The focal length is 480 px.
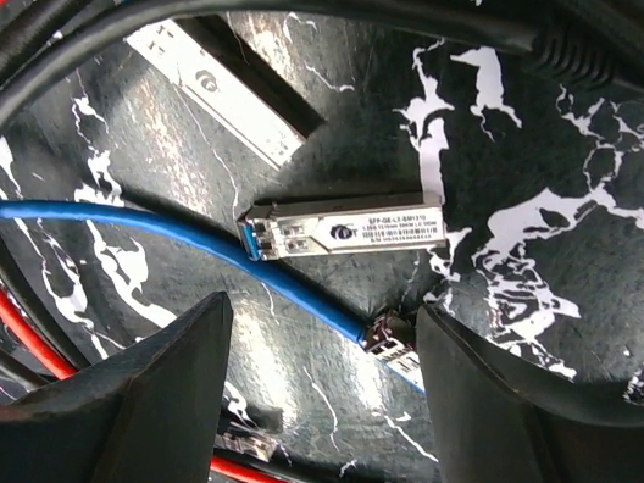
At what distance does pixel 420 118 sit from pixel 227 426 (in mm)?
168

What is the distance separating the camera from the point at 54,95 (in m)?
0.144

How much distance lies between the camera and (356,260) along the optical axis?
148 millimetres

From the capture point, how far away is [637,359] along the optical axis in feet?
0.459

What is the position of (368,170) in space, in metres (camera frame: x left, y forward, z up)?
(-0.013, 0.129, 0.019)

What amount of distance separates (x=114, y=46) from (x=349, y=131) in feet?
0.223

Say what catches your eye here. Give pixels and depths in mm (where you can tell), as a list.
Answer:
- plug [343,231]: 132 mm
- black cable [295,1]
- blue cable [115,214]

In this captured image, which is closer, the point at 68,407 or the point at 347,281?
the point at 68,407

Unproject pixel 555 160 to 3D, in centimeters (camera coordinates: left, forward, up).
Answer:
(-5.6, 11.4, 1.9)

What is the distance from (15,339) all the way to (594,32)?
264mm

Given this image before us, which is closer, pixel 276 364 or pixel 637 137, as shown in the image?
pixel 637 137

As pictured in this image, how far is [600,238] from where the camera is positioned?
0.122 metres

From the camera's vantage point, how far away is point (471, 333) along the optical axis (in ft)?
0.359

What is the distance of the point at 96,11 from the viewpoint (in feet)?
0.385

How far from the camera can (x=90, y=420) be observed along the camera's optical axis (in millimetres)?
62

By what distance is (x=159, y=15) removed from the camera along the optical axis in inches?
3.77

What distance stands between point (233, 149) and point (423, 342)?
0.077 meters

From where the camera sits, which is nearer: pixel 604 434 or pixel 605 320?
pixel 604 434
